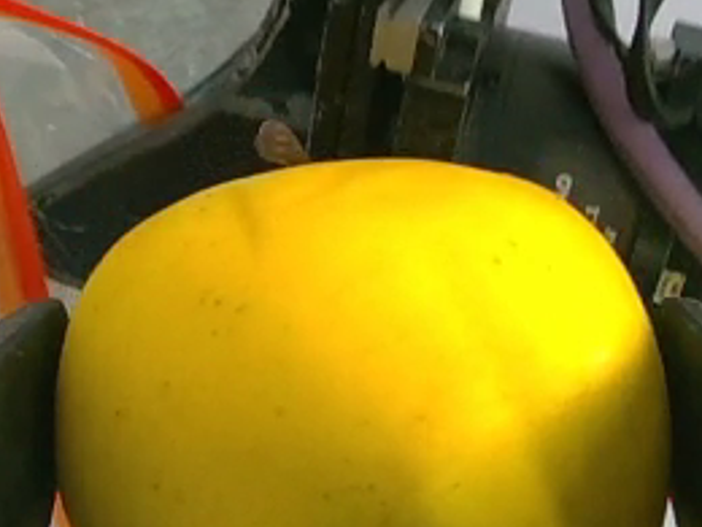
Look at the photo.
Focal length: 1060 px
Query: the depth at the spot at pixel 187,47 (centimeters)?
Result: 65.7 centimetres
Query: From the camera, how far is the spot at pixel 201,363 (centimeters)?
Result: 11.0 centimetres
Query: Give me the range from the camera to the spot at pixel 643,49. (in centimeters)
Result: 18.0 centimetres
Query: Compare the spot at pixel 187,204 with the spot at pixel 376,144: which one is closer to the camera?
Result: the spot at pixel 187,204
Query: For this image, determine the depth of the spot at pixel 571,439. (in centimeters)
Result: 11.1 centimetres
